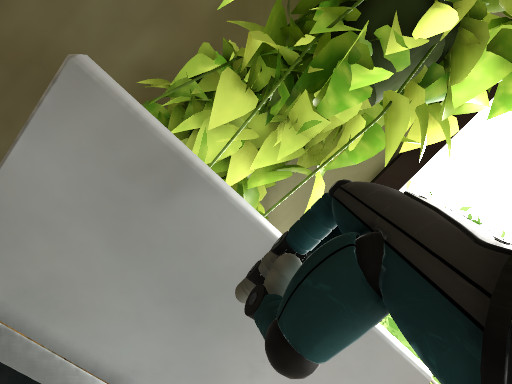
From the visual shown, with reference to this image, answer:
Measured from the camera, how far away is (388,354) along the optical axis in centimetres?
27.7

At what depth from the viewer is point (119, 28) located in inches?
20.16

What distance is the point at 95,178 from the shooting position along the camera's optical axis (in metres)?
0.213

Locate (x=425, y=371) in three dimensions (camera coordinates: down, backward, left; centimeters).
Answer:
(19.1, -29.1, -18.1)

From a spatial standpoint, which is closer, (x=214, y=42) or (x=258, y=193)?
(x=258, y=193)

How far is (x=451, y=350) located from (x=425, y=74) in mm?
430

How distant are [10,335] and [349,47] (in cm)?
48.7

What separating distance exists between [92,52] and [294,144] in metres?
0.431

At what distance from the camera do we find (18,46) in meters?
0.513

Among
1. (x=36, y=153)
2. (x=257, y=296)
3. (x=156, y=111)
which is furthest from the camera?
(x=156, y=111)

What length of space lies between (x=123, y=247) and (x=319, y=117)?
0.787 ft

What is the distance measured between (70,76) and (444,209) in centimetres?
22.2

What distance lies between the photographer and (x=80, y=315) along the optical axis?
0.901 ft

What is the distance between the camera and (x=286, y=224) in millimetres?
556

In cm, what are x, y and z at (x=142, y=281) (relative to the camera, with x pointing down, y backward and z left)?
(8.3, -25.3, 10.5)

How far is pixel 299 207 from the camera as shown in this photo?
0.553 metres

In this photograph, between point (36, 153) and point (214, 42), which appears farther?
point (214, 42)

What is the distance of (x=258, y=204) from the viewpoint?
1.555 ft

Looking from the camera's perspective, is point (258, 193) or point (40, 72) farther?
point (40, 72)

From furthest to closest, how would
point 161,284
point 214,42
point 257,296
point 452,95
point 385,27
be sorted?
point 214,42, point 452,95, point 385,27, point 161,284, point 257,296

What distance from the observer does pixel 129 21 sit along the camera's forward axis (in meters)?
0.511

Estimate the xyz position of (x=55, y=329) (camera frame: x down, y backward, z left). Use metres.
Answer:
(0.143, -0.285, 0.209)

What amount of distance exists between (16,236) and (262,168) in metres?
0.311
